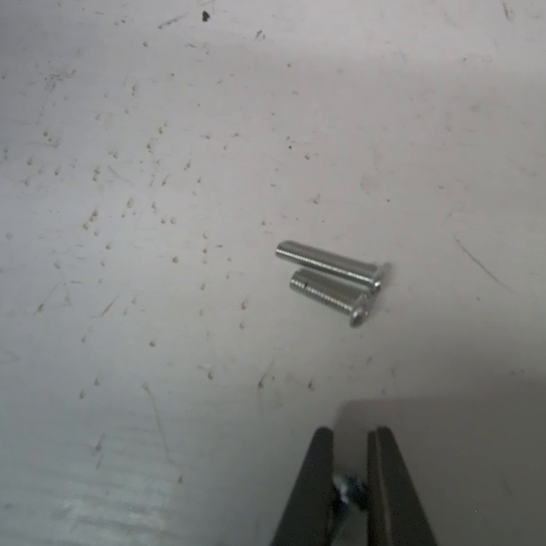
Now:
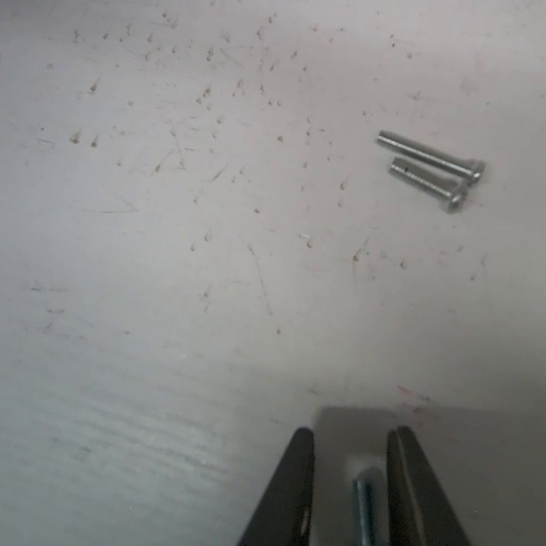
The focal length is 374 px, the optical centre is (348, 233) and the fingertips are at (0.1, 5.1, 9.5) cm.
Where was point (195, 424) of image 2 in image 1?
out of view
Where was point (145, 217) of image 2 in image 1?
[27, 366]
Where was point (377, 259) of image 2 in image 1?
[283, 383]
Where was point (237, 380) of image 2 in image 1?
[136, 545]
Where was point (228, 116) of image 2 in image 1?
[118, 240]
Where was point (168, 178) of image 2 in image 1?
[52, 318]
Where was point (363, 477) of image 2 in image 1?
out of view
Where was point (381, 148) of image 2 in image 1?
[282, 260]
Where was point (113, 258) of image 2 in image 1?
out of view
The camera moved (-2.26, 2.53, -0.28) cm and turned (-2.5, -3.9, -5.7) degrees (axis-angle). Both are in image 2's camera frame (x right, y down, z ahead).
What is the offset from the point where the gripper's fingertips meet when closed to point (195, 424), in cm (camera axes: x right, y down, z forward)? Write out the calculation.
Match in image 1: out of view, so can't triangulate
Depth: about 10.0 cm
Right of the camera: about -4.1 cm
Down from the camera: about 4.8 cm
Offset = (right, down, depth) - fingertips = (-4.1, 4.8, 10.0) - (0.1, 5.1, 9.5) = (-4.2, -0.3, 0.5) cm
If I closed now, would that point be between the fingertips? maybe
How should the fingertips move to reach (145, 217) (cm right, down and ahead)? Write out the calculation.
Match in image 1: (27, 366)
Lens distortion: small, but non-square pixels can throw off triangulation
Depth: about 11.2 cm
Right of the camera = (x - centre x) * depth / focal length = (145 - 348) * 11.2 / 374 = -6.1 cm
Down from the camera = (y - centre y) * depth / focal length = (217 - 233) * 11.2 / 374 = -0.5 cm
Offset = (right, down, depth) - fingertips = (-6.1, -0.5, 11.2) - (0.1, 5.1, 9.5) = (-6.2, -5.6, 1.7) cm
If I closed now, would that point be between the fingertips? no
